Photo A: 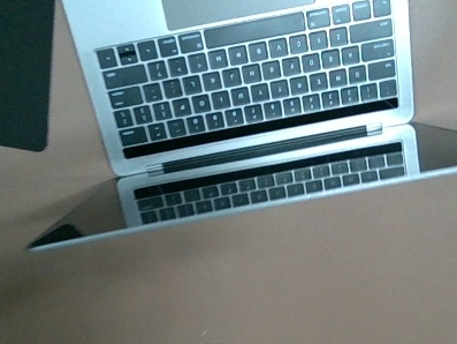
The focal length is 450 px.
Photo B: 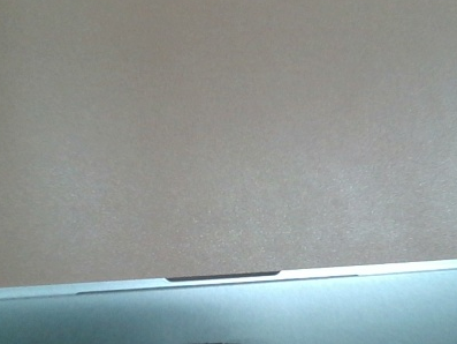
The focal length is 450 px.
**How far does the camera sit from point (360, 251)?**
22.4 centimeters

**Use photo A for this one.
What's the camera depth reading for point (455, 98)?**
43.7 centimeters

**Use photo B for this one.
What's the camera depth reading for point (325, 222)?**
22.5 centimeters

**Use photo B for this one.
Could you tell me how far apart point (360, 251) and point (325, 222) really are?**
2.4 centimeters

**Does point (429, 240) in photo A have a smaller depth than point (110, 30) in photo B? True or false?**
False

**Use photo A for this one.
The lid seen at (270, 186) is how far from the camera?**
37.9 centimeters

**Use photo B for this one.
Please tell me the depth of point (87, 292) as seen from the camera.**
19.9 centimeters

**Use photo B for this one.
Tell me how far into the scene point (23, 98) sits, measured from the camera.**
22.5 centimeters

